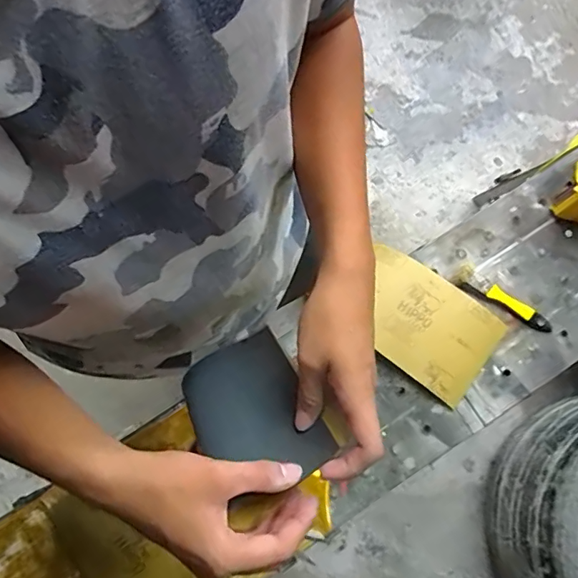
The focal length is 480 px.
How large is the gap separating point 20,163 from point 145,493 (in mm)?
203

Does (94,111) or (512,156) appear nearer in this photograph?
(94,111)

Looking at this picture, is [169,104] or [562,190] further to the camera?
[562,190]

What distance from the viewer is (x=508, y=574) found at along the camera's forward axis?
1.153 m

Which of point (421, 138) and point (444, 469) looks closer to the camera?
point (444, 469)

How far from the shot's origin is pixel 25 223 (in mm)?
223

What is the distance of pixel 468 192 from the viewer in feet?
4.652

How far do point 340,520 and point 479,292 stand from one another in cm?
35.9

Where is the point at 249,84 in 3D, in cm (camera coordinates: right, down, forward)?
(-1.9, -10.0, 23.5)

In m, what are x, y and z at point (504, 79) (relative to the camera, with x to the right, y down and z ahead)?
(0.670, -0.650, 1.493)

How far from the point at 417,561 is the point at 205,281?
46.84 inches

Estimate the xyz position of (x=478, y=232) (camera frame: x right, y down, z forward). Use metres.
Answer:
(0.279, -0.083, 0.705)

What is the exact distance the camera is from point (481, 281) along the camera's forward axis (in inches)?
26.28

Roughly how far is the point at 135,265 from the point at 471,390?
519 mm

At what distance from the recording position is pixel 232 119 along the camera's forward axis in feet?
0.801

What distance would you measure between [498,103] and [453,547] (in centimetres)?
128.4

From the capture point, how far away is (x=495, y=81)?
1479 millimetres

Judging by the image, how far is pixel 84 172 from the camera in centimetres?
22.4

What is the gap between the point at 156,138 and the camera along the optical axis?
0.229 m

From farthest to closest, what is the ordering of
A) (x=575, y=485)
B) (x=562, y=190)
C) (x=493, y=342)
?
(x=575, y=485)
(x=562, y=190)
(x=493, y=342)

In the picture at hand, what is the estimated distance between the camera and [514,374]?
0.655 meters

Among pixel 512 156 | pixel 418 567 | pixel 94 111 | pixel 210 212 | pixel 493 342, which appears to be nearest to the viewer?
pixel 94 111

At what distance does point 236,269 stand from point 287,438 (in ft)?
0.454
